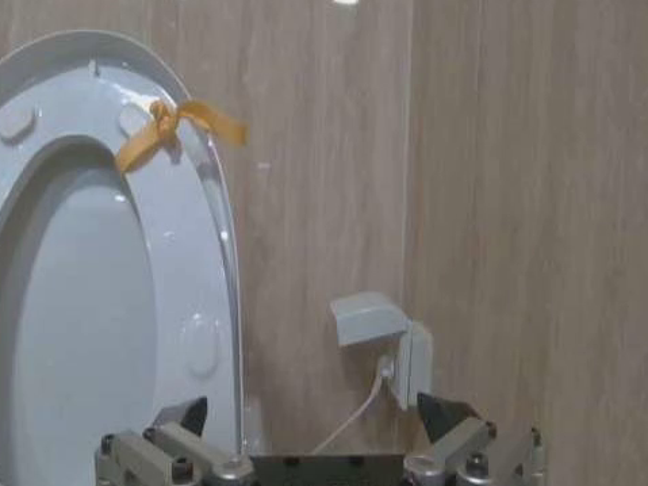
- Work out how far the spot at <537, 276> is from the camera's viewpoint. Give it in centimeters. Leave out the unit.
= 45.3
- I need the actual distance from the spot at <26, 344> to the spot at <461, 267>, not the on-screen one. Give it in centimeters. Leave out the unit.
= 53.9
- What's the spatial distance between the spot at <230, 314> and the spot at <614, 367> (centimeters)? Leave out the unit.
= 33.5
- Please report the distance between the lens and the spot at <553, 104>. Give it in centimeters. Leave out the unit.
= 44.6
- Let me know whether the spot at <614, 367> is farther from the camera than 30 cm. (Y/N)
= Y.
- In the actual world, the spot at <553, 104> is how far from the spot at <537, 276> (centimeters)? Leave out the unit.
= 12.7
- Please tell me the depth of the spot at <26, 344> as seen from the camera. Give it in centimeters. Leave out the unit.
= 45.5
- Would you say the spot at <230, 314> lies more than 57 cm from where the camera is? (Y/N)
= N.
